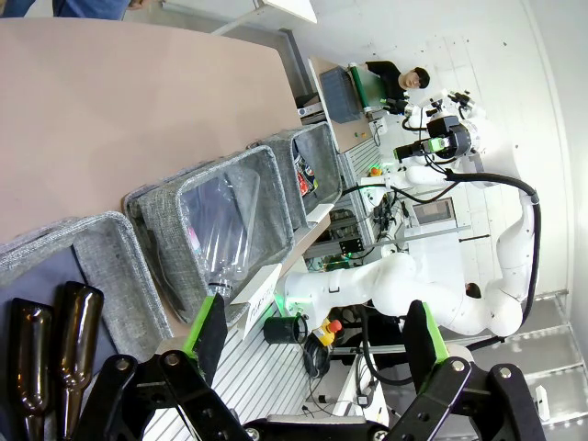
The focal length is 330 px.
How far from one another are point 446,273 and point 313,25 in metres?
2.858

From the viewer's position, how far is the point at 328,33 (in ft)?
10.234

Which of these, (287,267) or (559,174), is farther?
(559,174)

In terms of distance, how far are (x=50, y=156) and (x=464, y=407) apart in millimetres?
470

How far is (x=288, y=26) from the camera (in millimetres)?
3216

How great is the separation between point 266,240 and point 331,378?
31.50 inches

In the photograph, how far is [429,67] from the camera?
2.804 m

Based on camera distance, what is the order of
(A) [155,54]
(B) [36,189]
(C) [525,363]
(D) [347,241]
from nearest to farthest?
(B) [36,189]
(A) [155,54]
(D) [347,241]
(C) [525,363]

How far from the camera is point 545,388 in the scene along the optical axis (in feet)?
6.604

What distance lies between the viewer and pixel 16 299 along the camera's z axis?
10.24 inches

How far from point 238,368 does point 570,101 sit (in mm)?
3166

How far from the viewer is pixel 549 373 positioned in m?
2.119

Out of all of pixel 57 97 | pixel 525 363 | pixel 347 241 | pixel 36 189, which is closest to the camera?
pixel 36 189

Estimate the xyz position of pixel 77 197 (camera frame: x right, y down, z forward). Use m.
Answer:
(-0.284, -0.036, 0.374)

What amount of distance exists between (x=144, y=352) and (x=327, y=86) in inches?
67.84

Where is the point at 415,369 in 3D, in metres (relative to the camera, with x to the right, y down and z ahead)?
(0.046, 0.054, 0.112)

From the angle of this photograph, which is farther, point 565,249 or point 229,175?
point 565,249

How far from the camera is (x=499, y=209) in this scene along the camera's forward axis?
2.876m

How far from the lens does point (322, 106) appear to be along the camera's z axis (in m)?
1.951

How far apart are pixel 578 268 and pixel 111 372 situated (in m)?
3.724

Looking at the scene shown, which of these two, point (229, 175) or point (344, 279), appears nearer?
point (229, 175)

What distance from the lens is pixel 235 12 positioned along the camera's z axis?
221.9cm

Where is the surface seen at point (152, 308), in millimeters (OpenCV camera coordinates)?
(-169, 99, 365)
